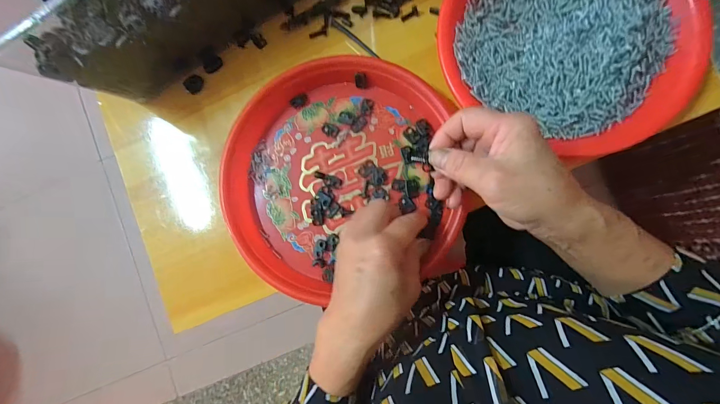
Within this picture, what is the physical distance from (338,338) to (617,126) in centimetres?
31.0

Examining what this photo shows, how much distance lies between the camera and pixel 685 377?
0.494 ft

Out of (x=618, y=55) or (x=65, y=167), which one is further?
(x=65, y=167)

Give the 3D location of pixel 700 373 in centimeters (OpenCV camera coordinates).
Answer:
(16.0, 8.1, 15.1)

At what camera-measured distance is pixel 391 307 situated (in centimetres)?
23.0

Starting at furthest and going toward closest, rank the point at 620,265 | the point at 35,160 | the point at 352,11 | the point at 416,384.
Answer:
1. the point at 35,160
2. the point at 352,11
3. the point at 620,265
4. the point at 416,384

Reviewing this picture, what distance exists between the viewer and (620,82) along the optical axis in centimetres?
28.7

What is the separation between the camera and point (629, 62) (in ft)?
0.93

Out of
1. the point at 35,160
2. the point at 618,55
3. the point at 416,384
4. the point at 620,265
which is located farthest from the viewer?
the point at 35,160

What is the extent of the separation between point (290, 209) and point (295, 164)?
0.05 meters

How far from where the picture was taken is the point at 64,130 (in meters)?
1.26

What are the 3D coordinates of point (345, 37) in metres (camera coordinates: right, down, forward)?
(-0.015, -0.175, 0.341)

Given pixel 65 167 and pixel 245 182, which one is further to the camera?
pixel 65 167

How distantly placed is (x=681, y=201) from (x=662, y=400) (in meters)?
0.69

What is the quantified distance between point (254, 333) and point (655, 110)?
0.98 meters

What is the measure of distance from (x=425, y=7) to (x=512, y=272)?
0.29 m

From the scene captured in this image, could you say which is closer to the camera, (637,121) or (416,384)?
(416,384)

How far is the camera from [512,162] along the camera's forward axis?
0.692 feet

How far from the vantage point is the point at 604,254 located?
23.0 centimetres

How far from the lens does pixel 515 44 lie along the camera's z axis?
30.6 cm

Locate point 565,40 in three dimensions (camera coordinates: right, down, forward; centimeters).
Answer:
(18.5, -14.6, 29.1)

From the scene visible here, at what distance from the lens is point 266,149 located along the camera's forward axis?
341 millimetres

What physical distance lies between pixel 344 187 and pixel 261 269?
114 mm
